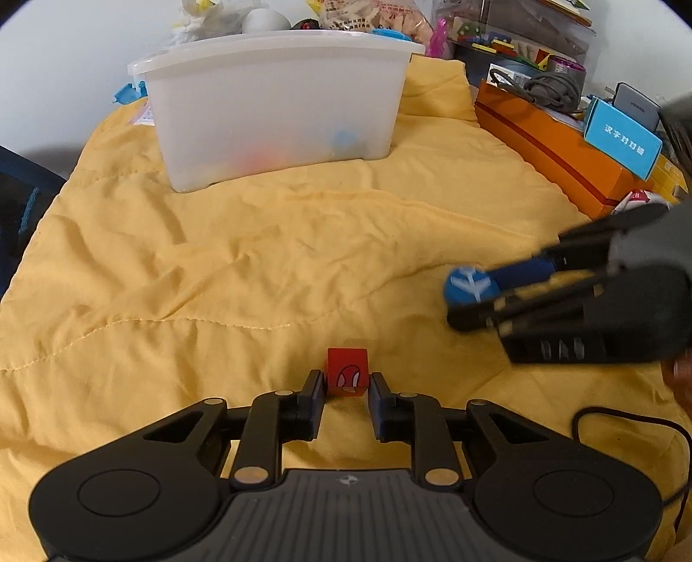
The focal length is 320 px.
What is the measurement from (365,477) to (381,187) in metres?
0.275

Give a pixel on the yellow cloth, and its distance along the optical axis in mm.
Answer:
(260, 260), 216 mm

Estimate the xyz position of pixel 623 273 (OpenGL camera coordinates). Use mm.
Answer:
(116, 15, -97)

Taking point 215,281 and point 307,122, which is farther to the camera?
point 307,122

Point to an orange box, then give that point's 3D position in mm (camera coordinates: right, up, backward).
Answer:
[558,151], at (287, 210, -328)

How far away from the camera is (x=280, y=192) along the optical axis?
0.859ft

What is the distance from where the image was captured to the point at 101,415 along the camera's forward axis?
0.428ft

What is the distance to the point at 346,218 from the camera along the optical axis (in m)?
0.253

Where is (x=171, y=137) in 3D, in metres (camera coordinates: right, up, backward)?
(-0.151, 0.148, -0.222)

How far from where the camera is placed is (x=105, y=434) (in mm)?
124

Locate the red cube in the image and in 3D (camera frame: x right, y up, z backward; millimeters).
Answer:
[347, 373], at (1, -30, -148)

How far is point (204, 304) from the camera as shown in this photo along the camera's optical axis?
0.615 ft

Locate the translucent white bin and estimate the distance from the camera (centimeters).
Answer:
(277, 108), 24.4 centimeters

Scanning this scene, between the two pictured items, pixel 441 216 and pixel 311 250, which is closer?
pixel 311 250

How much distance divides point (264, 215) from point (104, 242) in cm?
13.8

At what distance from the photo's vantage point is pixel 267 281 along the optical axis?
8.05 inches

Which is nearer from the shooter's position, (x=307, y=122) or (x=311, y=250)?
(x=311, y=250)

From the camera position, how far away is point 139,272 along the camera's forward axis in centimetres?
19.2

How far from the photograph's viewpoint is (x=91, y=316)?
0.163 meters

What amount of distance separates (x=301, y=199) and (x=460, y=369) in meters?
0.185

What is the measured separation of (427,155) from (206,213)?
255 mm
